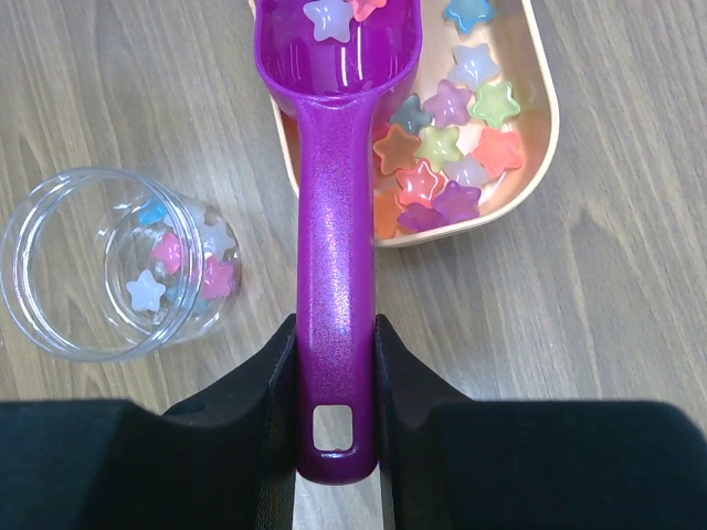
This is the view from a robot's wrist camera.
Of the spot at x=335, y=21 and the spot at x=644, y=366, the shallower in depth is the spot at x=335, y=21.
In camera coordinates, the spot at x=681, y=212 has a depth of 21.4 cm.
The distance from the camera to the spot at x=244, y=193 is 23.5 cm.
